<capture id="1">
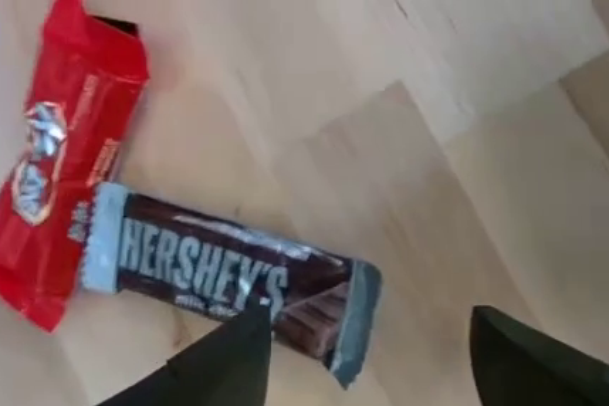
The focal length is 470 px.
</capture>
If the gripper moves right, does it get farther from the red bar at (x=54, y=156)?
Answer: Yes
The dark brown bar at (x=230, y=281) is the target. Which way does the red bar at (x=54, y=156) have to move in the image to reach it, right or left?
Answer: Right
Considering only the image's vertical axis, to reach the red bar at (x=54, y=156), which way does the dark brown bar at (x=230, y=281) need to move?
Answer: Up
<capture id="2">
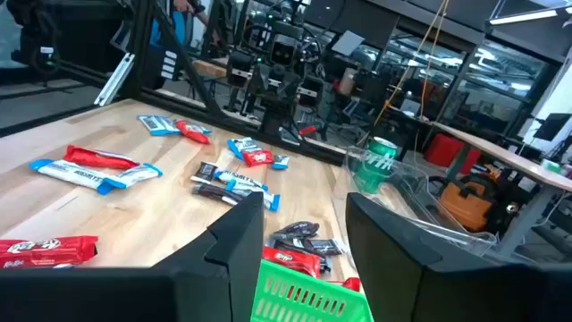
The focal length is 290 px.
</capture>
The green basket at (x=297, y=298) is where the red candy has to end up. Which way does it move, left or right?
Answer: Right
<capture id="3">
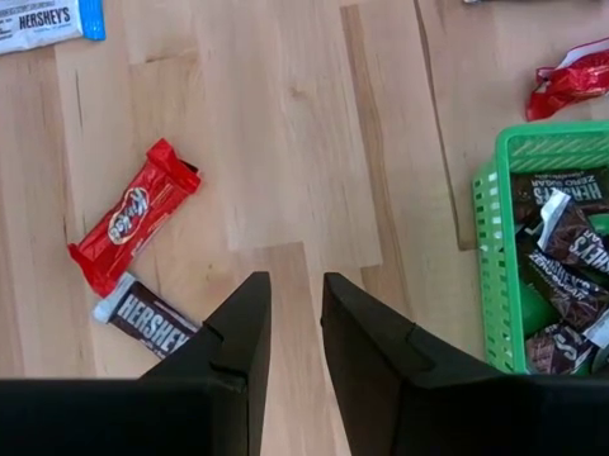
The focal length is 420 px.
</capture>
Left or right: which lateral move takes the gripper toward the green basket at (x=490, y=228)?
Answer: Right
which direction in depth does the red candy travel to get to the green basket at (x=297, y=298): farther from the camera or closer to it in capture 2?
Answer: Closer
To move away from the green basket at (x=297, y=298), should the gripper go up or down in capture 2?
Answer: Up
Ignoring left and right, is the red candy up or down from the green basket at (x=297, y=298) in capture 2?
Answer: Up
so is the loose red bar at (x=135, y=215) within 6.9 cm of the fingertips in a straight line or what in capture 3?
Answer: No
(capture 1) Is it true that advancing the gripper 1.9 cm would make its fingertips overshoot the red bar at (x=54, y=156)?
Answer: No
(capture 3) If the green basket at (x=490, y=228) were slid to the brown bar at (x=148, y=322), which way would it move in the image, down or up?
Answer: Down
